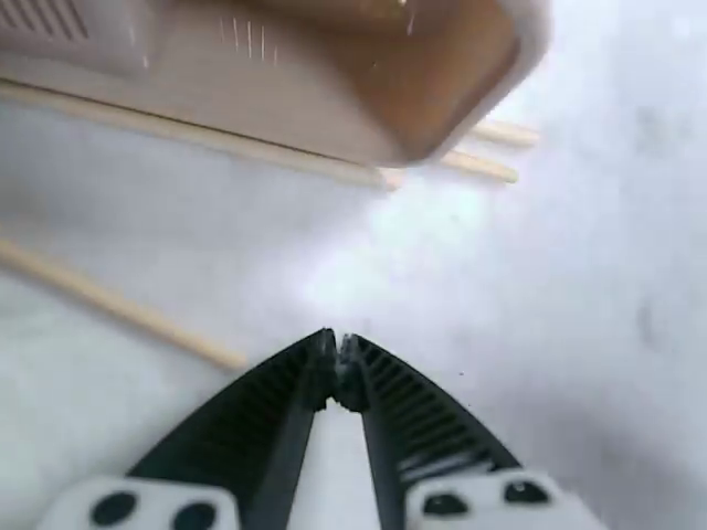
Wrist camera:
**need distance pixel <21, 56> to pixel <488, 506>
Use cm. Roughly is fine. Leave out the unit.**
14

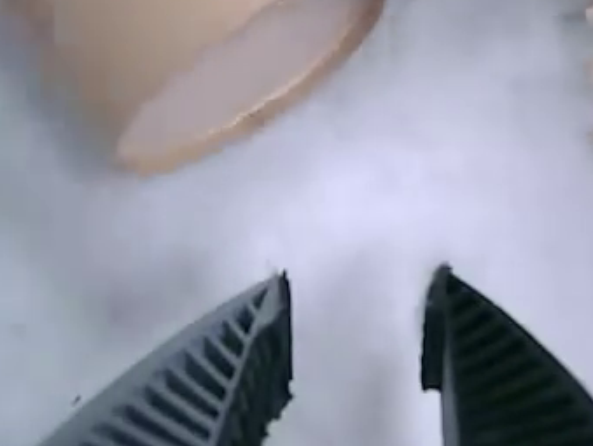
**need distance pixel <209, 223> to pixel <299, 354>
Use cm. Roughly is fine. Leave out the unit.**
3

